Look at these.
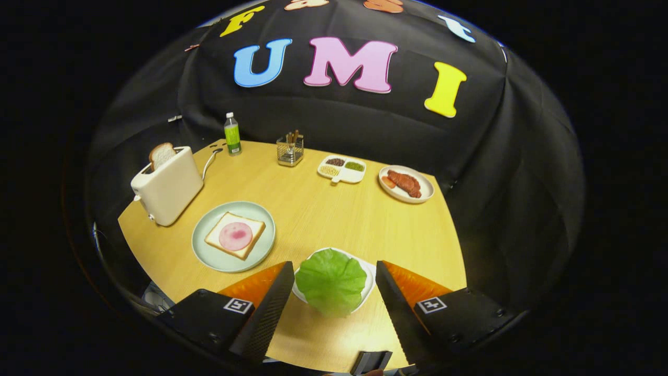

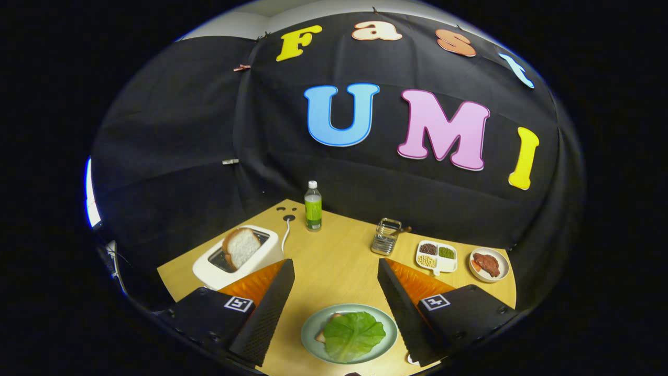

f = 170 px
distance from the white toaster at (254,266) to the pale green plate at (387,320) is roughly 30.8 centimetres
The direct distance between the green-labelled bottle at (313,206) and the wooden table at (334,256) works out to 21.1 centimetres.
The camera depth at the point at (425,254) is 46.0 centimetres.
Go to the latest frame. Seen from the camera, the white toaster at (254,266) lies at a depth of 25.7 centimetres.
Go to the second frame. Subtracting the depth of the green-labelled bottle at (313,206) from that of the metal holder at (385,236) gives -10.3 centimetres.
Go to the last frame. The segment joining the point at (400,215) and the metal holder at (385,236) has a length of 21.5 centimetres.
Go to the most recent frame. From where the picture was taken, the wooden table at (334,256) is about 49.9 centimetres away.
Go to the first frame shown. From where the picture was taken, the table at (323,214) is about 42.0 centimetres away.
